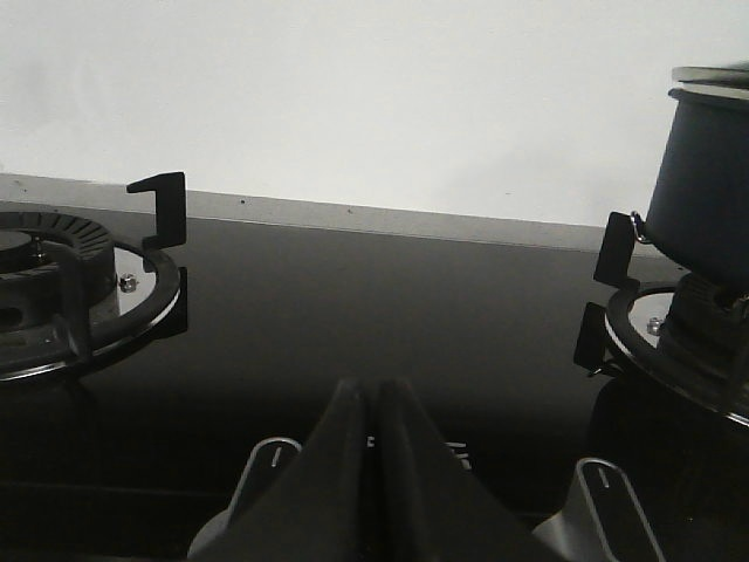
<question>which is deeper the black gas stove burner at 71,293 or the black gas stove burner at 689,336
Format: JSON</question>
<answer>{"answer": "black gas stove burner at 689,336"}</answer>
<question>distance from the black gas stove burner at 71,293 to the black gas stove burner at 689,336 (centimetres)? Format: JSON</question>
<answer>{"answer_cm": 31.0}</answer>
